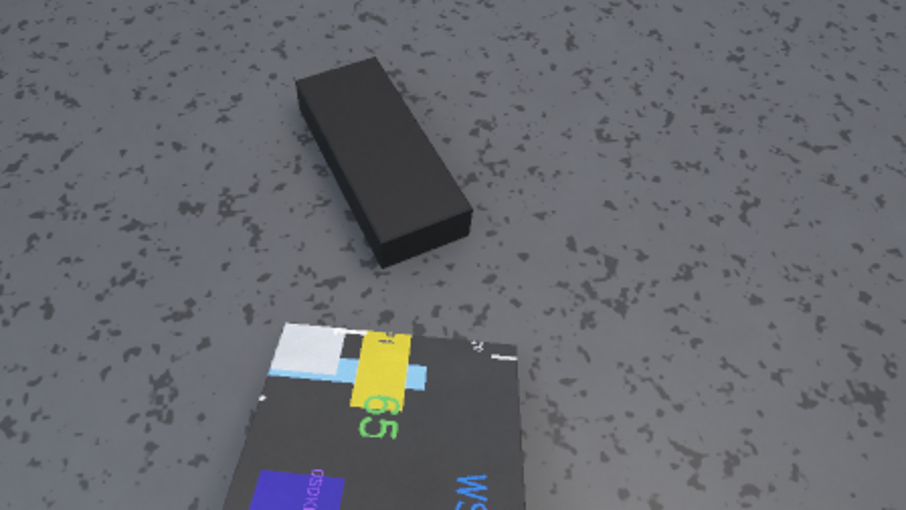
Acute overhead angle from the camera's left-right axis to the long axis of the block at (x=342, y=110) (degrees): 63
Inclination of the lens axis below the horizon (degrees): 57
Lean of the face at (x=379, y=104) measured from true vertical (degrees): 90
